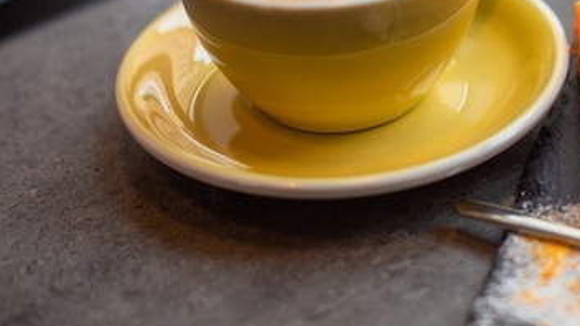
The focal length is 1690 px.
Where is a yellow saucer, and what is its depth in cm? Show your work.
Location: (350, 162)
Edges: (129, 129), (561, 86)
Size in pixels = √((561 - 129)² + (129 - 86)²) = 434 px
True size ≈ 15.5 cm
Depth = focal length · true size / size in pixels = 1690 · 15.5 / 434 = 60.4 cm
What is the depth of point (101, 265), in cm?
55.5
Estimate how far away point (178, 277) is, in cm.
54.8
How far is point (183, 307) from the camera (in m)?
0.54
